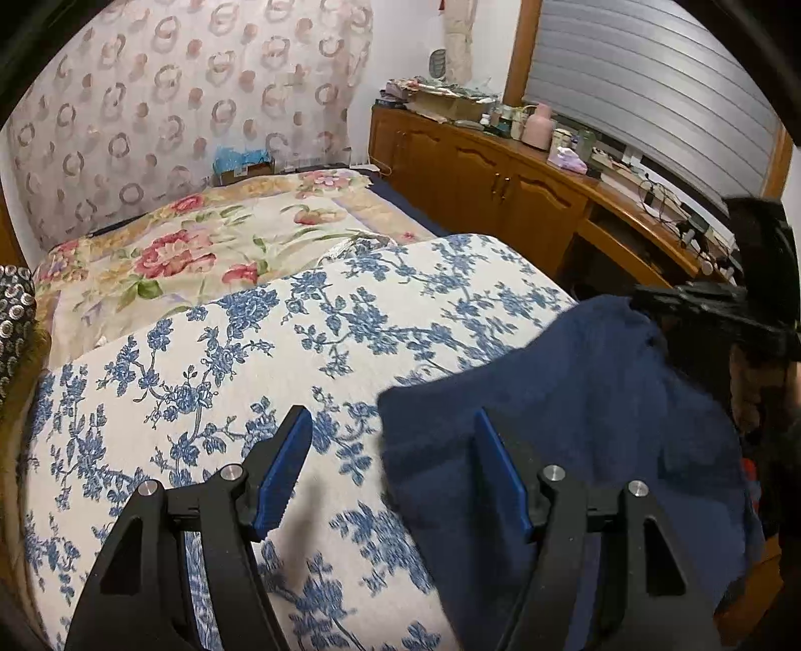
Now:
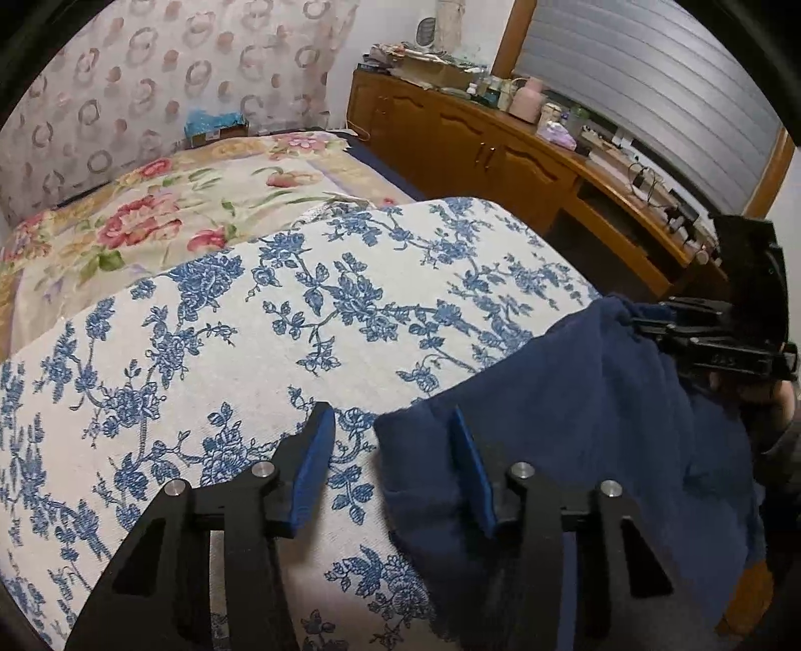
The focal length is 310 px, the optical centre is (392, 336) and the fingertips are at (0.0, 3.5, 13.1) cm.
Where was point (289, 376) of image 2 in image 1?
[313, 379]
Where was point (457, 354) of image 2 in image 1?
[444, 364]
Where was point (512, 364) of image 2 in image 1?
[489, 367]
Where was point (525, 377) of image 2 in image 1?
[497, 376]
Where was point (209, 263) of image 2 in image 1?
[251, 294]
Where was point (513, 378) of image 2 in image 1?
[485, 379]
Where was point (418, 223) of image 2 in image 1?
[420, 260]
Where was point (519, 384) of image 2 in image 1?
[489, 383]
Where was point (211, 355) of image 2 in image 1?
[254, 363]
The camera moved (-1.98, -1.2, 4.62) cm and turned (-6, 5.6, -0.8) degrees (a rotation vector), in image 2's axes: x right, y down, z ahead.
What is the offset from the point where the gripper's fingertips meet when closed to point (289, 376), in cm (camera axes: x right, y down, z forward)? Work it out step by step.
Same point in image 1: (313, 379)
Lens distortion: small
Without the rotation = (313, 379) rotated by (6, -5.6, 0.8) degrees = (280, 346)
Disparity in y = 346 − 376 = -30 px
Pixels from centre = 346 − 336 = 10 px
Depth = (focal length × move down − pixels from centre × move ahead) / disparity = (310 × (-1.2) − 10 × 4.62) / (-30) = (-372 − 46.2) / (-30) = -418.2 / (-30) = 13.9 cm
Right of the camera ≈ -4.8 cm
Down from the camera ≈ 1.9 cm
Offset = (right, down, depth) − fingertips = (-4.8, 1.9, 13.9) − (0.0, 3.5, 13.1) = (-4.8, -1.6, 0.8) cm
Would the fingertips close on that exact spot? maybe
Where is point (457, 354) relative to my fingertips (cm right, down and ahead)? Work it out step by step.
Same point in image 1: (444, 364)
Lens distortion: small
Without the rotation = (444, 364) rotated by (6, -5.6, 0.8) degrees = (413, 332)
Disparity in x = 413 − 457 = -44 px
Pixels from centre = 413 − 392 = 21 px
Depth = (focal length × move right − pixels from centre × move ahead) / disparity = (310 × (-1.98) − 21 × 4.62) / (-44) = (-613.8 − 97.02) / (-44) = -710.82 / (-44) = 16.2 cm
Right of the camera = (x − centre x) × depth / focal length = (457 − 392) × 16.2 / 310 = 3.4 cm
Down from the camera = (y − centre y) × depth / focal length = (354 − 336) × 16.2 / 310 = 0.9 cm
Offset = (right, down, depth) − fingertips = (3.4, 0.9, 16.2) − (0.0, 3.5, 13.1) = (3.4, -2.6, 3.1) cm
Would the fingertips close on that exact spot? no
